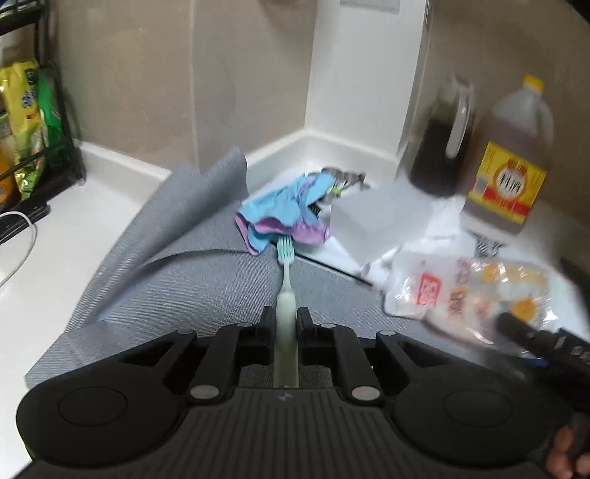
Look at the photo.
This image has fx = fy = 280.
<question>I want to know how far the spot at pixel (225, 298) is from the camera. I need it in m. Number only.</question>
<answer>0.212</answer>
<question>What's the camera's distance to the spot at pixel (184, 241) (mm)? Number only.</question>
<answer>228</answer>
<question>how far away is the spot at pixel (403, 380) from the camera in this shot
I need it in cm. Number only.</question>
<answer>6.5</answer>
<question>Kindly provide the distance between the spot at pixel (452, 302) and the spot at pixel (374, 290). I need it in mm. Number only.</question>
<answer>73</answer>
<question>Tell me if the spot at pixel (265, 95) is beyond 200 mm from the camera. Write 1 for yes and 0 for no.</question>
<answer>1</answer>
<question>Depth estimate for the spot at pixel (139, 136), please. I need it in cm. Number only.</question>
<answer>27.2</answer>
